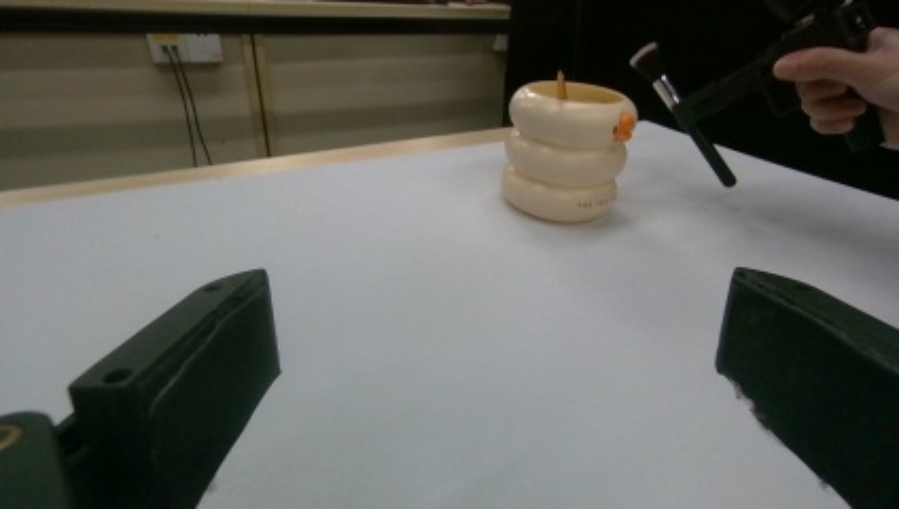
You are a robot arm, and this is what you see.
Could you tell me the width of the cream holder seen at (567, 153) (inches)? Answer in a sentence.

Edge to edge, the cream holder seen at (567, 153) spans 3.8 inches.

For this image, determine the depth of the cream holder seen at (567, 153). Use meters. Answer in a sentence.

The distance from the camera to the cream holder seen at (567, 153) is 0.356 meters.

